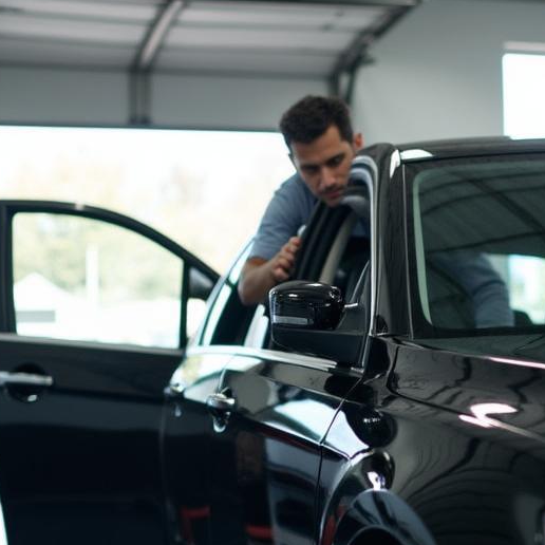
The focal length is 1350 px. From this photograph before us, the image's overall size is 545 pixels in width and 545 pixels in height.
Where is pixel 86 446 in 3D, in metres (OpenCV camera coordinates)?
(-0.53, 0.49, 3.79)

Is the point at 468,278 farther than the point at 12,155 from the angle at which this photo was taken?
No

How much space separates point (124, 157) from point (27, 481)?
8441 millimetres

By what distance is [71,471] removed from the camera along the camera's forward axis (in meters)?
3.79

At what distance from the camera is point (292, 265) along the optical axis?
3.18m

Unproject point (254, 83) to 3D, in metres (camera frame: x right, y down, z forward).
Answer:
(-0.16, -1.64, 11.97)

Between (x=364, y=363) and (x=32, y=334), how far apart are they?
1974mm

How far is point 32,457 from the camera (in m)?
3.81

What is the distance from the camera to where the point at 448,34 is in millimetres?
12276

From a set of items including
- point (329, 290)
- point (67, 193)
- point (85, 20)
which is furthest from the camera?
point (67, 193)

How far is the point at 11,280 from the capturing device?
13.4ft

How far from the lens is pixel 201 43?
37.4 ft

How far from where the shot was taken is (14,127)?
11.5m

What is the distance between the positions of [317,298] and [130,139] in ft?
31.8

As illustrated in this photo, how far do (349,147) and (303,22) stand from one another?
748 cm

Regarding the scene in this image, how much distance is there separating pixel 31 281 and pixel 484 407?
12660mm

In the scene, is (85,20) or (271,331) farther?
(85,20)

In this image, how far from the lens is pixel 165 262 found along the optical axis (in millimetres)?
14153

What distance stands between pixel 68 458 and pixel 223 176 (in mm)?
8804

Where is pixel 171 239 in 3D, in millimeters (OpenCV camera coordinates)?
(-316, -103, 4262)

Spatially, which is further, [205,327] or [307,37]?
[307,37]

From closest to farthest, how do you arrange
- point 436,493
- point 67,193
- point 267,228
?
point 436,493 < point 267,228 < point 67,193

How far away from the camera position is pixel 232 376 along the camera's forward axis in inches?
117
